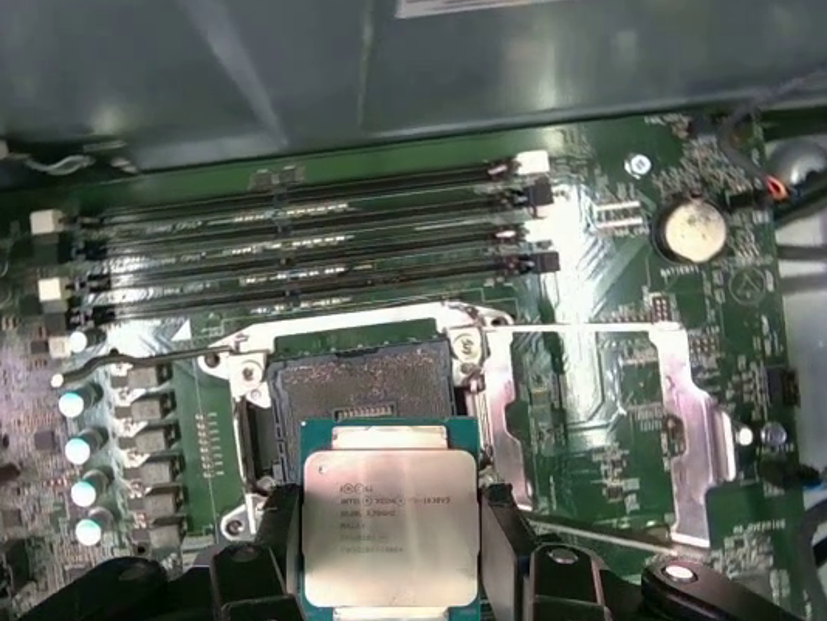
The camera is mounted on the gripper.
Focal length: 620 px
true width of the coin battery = 2.3 centimetres
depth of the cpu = 14.9 centimetres
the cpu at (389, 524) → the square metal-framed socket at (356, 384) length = 5.6 centimetres
